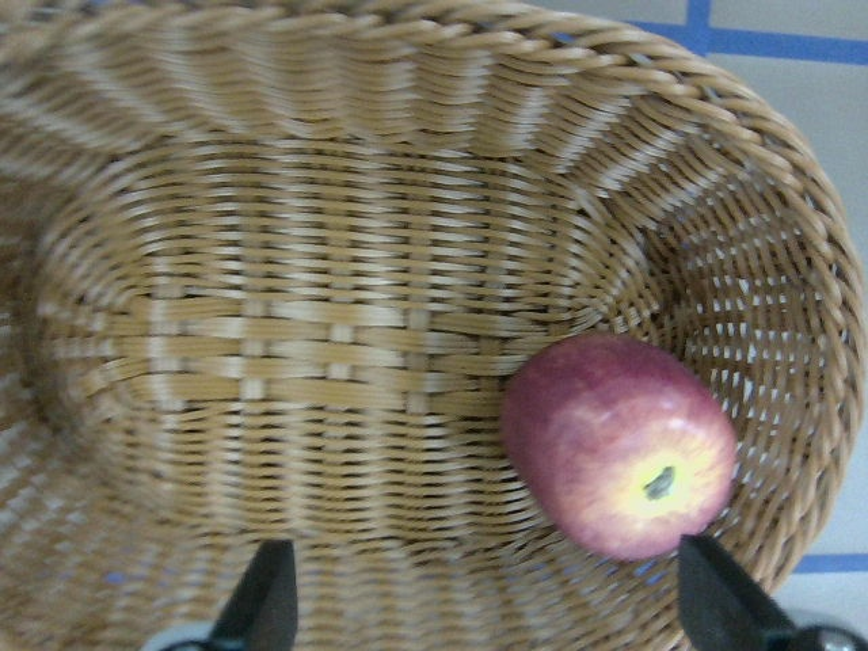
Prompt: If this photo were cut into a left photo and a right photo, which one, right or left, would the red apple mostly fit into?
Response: right

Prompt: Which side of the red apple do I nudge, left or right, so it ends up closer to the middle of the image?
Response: right

